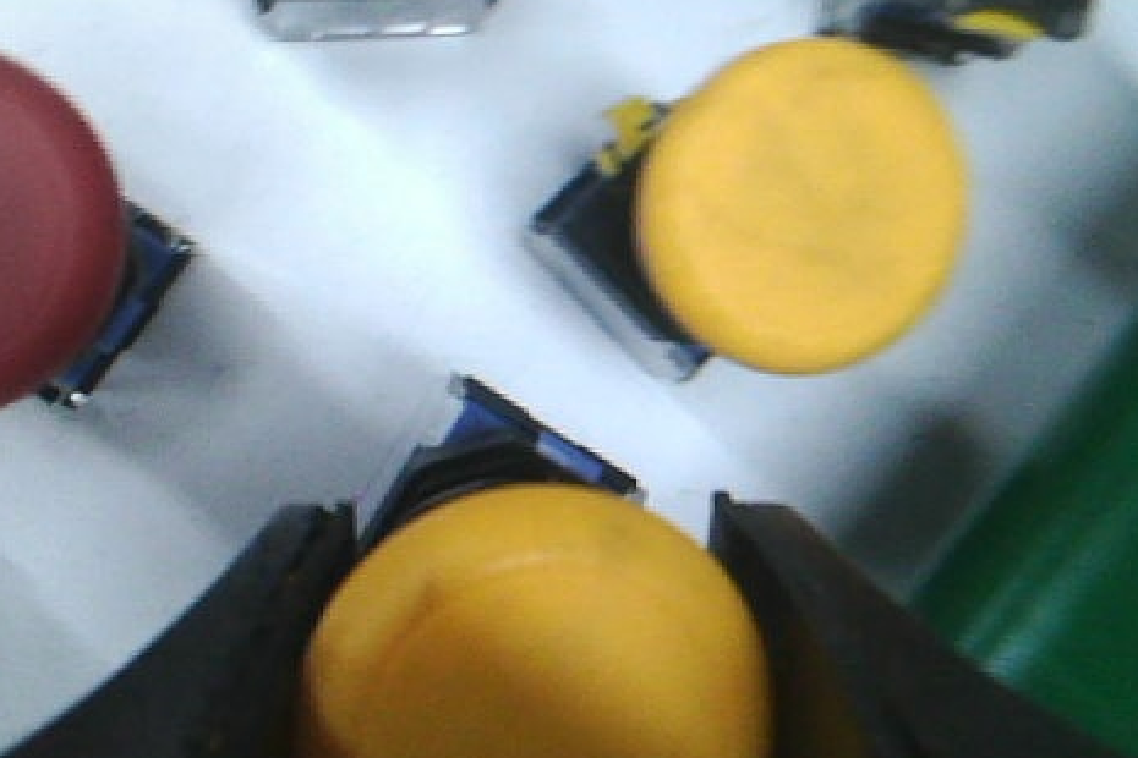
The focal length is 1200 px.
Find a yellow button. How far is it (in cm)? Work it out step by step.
Position in the image: (803, 182)
Edge pixels: (673, 315), (935, 99)
Apparent span = √((935 − 673)² + (315 − 99)²) = 340 px
Physical span ≈ 3.8 cm
Depth = focal length × physical span ÷ apparent span = 1200 × 3.8 ÷ 340 = 13.4 cm
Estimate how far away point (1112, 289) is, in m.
0.22
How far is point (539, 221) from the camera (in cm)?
18.6
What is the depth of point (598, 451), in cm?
20.6
